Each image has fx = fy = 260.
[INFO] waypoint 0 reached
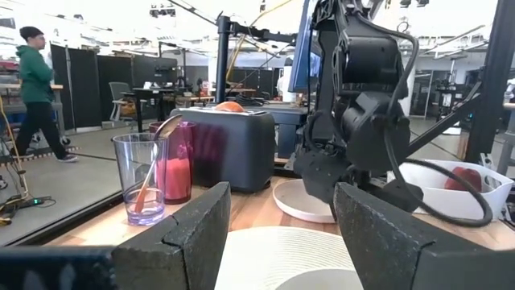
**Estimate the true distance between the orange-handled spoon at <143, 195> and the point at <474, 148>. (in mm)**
about 722 mm

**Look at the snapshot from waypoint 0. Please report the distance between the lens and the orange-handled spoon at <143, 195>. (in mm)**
about 439 mm

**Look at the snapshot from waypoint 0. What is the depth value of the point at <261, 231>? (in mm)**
about 430 mm

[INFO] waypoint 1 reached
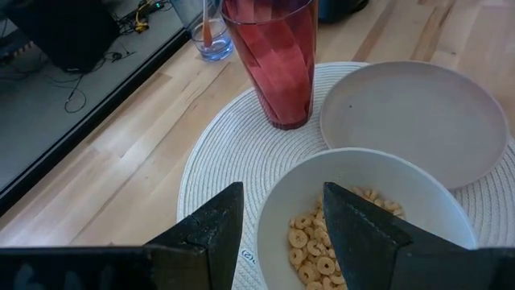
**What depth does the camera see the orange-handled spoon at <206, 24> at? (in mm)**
about 417 mm

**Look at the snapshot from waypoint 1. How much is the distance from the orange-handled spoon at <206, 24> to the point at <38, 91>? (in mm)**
about 2492 mm

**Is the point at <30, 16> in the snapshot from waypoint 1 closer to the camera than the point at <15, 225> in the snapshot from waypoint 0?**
yep

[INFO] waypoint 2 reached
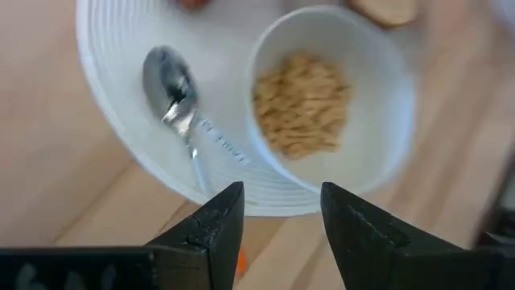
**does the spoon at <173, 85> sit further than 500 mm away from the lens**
nope

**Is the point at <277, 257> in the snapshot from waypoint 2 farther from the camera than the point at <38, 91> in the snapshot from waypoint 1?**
nope

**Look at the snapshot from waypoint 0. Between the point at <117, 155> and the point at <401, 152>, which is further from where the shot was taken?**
the point at <117, 155>

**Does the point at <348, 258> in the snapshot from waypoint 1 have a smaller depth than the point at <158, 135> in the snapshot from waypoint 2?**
yep

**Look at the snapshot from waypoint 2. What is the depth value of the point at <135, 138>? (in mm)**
about 213 mm

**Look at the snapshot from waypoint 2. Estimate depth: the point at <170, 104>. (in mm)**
about 222 mm

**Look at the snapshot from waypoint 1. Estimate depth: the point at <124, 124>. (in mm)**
about 421 mm

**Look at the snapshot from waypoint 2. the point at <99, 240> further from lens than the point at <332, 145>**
nope

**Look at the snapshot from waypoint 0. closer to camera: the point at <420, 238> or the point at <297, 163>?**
the point at <420, 238>

